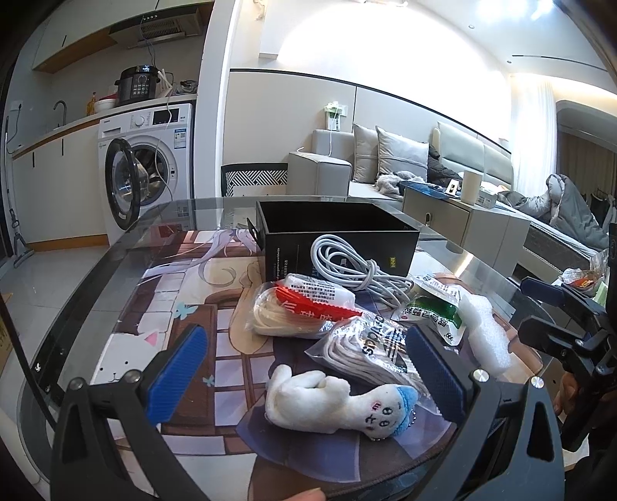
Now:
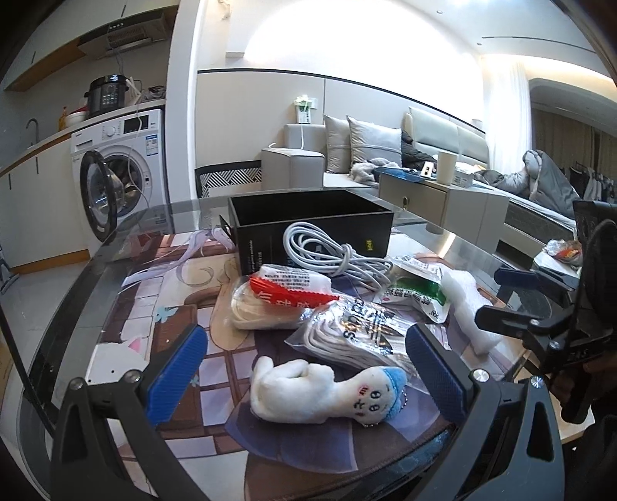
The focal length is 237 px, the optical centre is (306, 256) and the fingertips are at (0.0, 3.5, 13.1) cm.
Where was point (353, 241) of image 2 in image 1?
[378, 257]
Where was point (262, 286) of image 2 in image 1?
[287, 296]
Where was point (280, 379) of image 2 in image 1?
[298, 388]
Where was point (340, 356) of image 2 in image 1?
[357, 371]
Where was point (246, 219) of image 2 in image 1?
[275, 226]
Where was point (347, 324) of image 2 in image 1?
[366, 340]
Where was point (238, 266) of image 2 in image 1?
[261, 271]
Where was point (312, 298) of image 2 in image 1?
[335, 312]
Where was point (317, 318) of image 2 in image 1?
[338, 332]
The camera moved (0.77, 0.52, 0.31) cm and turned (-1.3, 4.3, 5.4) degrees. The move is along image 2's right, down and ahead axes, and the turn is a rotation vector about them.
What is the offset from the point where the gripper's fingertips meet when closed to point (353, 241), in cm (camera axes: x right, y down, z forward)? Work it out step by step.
Same point in image 1: (378, 257)
Lens distortion: small
Corrected for the turn = (378, 257) rotated by (1.3, -4.3, -5.4) degrees = (359, 246)
Disparity in x = 359 − 353 = 6 px, too small to triangulate
Estimated depth ≈ 25.5 cm
Right of the camera = (x − centre x) × depth / focal length = (353 − 306) × 25.5 / 237 = 5.1 cm
Down from the camera = (y − centre y) × depth / focal length = (241 − 256) × 25.5 / 237 = -1.6 cm
From the fingertips = (right, down, depth) − fingertips = (5.1, -1.6, 25.5) − (0.0, 3.5, 13.1) = (5.1, -5.1, 12.4) cm
Between the fingers? no
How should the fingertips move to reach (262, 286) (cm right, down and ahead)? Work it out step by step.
Same point in image 1: (287, 296)
Lens distortion: too large to triangulate
Estimated depth ≈ 16.1 cm
Right of the camera = (x − centre x) × depth / focal length = (262 − 306) × 16.1 / 237 = -3.0 cm
Down from the camera = (y − centre y) × depth / focal length = (286 − 256) × 16.1 / 237 = 2.0 cm
From the fingertips = (right, down, depth) − fingertips = (-3.0, 2.0, 16.1) − (0.0, 3.5, 13.1) = (-3.0, -1.5, 3.0) cm
Between the fingers? no
